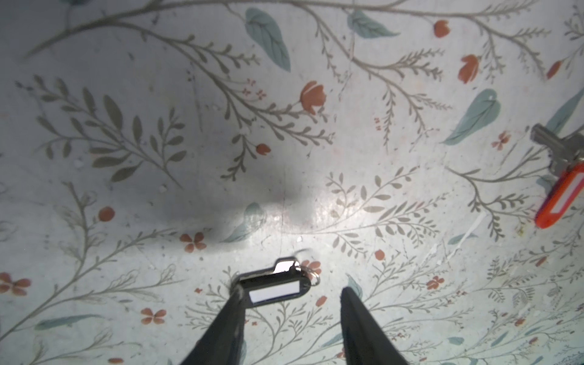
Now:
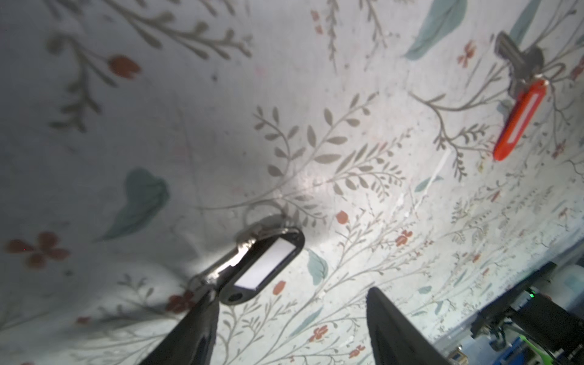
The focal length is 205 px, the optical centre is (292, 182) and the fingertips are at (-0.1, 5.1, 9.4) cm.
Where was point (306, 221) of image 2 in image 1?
[350, 252]
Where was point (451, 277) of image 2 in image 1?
[487, 335]
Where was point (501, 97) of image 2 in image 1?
[540, 173]
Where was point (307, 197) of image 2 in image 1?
[353, 235]
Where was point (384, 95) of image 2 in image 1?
[424, 168]
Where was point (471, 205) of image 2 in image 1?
[510, 266]
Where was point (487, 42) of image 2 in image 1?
[522, 132]
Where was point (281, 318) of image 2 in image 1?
[318, 327]
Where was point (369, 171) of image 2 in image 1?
[406, 221]
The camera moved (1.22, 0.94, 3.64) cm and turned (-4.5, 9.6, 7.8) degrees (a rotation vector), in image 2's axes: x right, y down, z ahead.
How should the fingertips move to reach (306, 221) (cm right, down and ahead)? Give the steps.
Same point in image 1: (350, 252)
Lens distortion: small
With the camera's turn undone = (350, 252) rotated by (4.5, -9.6, -7.8) degrees = (321, 227)
Shift in x = 321 - 306 = 15 px
Pixels from centre = 321 - 292 = 29 px
Depth = (focal length × move right - pixels from centre × move ahead) / shift = (205 × 1.22 - 29 × 3.64) / 15 = (250.1 - 105.56) / 15 = 144.54 / 15 = 9.6 cm
Right of the camera = (x - centre x) × depth / focal length = (306 - 292) × 9.6 / 205 = 0.7 cm
Down from the camera = (y - centre y) × depth / focal length = (221 - 182) × 9.6 / 205 = 1.8 cm
From the fingertips = (right, down, depth) - fingertips = (0.7, 1.8, 9.6) - (-0.1, 5.1, 9.4) = (0.8, -3.3, 0.2) cm
Between the fingers? no
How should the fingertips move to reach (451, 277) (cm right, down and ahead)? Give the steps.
Same point in image 1: (487, 335)
Lens distortion: small
With the camera's turn undone = (487, 335) rotated by (4.5, -9.6, -7.8) degrees = (438, 273)
Shift in x = 438 - 451 = -13 px
Pixels from centre = 438 - 292 = 146 px
Depth = (focal length × move right - pixels from centre × move ahead) / shift = (205 × 1.22 - 146 × 3.64) / (-13) = (250.1 - 531.44) / (-13) = -281.34 / (-13) = 21.6 cm
Right of the camera ≈ 16.8 cm
Down from the camera ≈ 9.4 cm
From the fingertips = (right, down, depth) - fingertips = (16.8, 9.4, 21.6) - (-0.1, 5.1, 9.4) = (16.9, 4.3, 12.2) cm
Between the fingers? no
